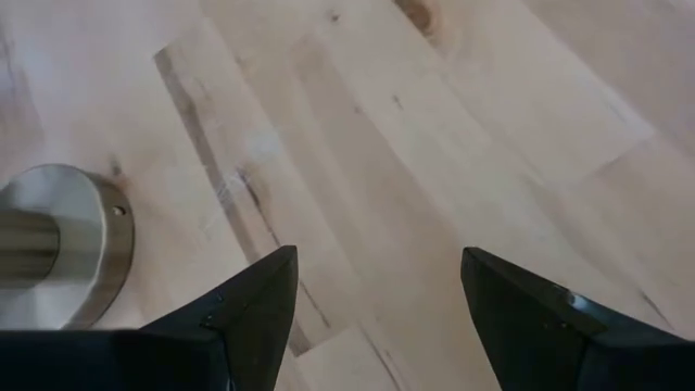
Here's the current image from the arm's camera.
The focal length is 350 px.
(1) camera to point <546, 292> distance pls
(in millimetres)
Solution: 74
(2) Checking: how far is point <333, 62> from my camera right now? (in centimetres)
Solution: 17.7
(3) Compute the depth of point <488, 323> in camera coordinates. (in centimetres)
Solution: 8.9
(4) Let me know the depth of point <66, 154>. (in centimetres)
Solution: 21.4
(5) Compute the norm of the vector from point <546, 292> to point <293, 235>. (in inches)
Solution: 4.4
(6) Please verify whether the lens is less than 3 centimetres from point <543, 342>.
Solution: nope
